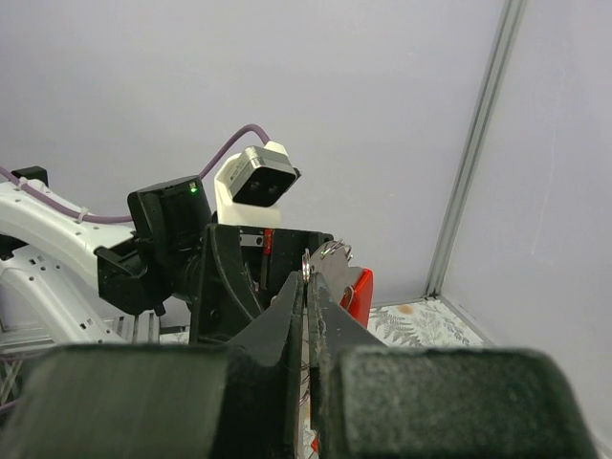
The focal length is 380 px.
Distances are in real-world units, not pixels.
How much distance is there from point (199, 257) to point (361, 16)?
0.596 meters

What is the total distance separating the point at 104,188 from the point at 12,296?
278 mm

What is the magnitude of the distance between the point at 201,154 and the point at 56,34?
0.278m

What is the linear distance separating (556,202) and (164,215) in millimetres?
718

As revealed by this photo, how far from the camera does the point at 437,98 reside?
2.694 feet

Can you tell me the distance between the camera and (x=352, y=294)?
7.49 inches

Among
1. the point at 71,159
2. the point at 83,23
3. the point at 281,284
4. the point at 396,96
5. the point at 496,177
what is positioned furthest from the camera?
the point at 496,177

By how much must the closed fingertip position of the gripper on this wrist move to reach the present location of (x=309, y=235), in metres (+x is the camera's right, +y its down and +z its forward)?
(0.001, -0.017, 0.173)

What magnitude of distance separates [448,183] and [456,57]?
28.8 cm

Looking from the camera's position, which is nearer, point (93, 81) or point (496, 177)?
point (93, 81)

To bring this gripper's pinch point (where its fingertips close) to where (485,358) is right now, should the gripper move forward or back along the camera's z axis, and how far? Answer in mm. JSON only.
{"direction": "back", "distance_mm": 116}

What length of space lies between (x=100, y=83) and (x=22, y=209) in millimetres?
315

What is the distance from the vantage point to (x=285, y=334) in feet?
0.283

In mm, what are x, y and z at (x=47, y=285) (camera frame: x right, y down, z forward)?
(-326, 64, 461)

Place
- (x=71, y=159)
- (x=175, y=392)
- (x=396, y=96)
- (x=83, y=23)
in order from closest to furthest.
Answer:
(x=175, y=392), (x=83, y=23), (x=71, y=159), (x=396, y=96)

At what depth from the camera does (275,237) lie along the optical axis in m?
0.296

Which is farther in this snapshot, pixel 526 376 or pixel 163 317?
pixel 163 317

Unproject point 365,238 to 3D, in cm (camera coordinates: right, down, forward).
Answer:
(13.9, 1.2, 92.4)

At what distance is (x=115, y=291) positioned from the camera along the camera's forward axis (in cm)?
36.3

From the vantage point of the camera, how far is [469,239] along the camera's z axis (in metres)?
0.936

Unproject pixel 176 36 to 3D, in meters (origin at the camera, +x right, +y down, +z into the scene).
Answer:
(-0.221, -0.328, 0.617)

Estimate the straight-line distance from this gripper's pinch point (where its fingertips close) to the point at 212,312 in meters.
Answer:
0.125

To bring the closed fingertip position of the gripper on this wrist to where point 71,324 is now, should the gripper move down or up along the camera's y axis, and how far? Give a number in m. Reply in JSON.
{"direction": "down", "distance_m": 0.095}

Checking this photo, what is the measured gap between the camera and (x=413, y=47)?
29.66 inches

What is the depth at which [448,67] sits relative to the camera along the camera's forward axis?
2.613 feet

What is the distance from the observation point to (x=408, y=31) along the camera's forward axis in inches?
28.98
